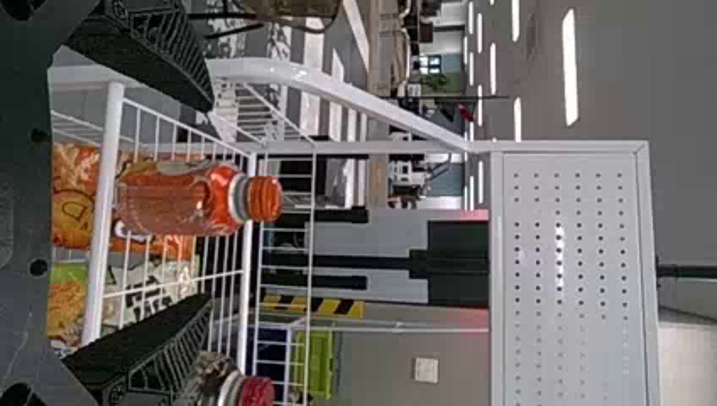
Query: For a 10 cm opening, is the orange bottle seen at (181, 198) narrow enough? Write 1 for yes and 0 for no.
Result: 1
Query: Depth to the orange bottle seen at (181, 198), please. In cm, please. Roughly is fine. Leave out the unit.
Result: 28
